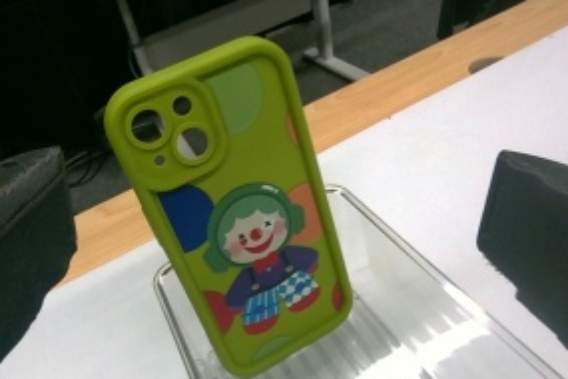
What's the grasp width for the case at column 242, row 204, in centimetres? 7.4 cm
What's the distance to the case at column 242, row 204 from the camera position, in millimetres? 184 mm
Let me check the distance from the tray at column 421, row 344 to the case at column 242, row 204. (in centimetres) 12.0 cm
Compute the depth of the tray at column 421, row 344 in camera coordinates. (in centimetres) 21.6 cm
